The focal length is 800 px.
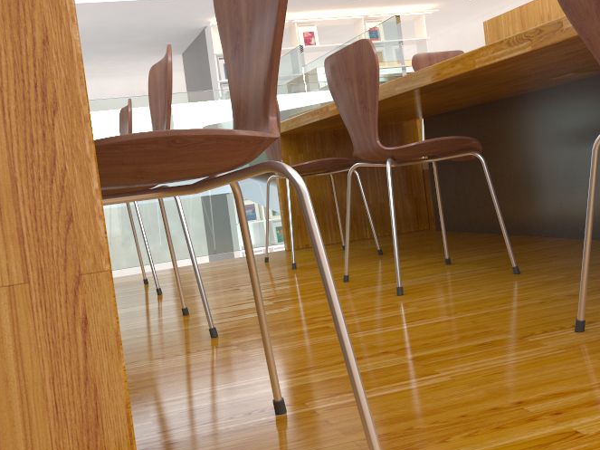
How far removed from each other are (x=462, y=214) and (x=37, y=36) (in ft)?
11.1

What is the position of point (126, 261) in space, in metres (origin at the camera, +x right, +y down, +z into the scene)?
(-0.78, 0.16, 3.63)

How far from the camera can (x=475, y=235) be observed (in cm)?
345

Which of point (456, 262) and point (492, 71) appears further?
point (456, 262)

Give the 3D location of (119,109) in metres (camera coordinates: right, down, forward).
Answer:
(-0.81, -0.52, 3.61)

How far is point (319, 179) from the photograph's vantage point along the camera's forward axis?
389 cm

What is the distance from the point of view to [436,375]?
130 centimetres

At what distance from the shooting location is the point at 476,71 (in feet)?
6.76

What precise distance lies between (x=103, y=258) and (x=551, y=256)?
2291 mm

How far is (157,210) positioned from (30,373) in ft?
11.0

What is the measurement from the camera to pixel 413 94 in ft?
8.24

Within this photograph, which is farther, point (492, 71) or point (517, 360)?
point (492, 71)

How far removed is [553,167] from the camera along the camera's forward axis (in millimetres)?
2953

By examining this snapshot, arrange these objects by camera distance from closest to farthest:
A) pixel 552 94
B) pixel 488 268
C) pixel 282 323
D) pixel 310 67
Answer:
pixel 282 323 → pixel 488 268 → pixel 552 94 → pixel 310 67

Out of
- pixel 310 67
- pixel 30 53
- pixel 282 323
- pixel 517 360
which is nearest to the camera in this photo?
pixel 30 53

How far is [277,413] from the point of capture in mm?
1192

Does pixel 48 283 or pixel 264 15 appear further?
pixel 264 15

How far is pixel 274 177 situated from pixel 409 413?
230cm

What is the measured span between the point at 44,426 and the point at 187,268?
3.26 m

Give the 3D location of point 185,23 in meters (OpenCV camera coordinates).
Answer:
(-1.37, -2.41, 9.57)

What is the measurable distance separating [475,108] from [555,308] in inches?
73.0

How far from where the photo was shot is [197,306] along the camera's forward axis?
2.40 metres

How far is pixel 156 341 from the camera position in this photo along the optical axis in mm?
1913
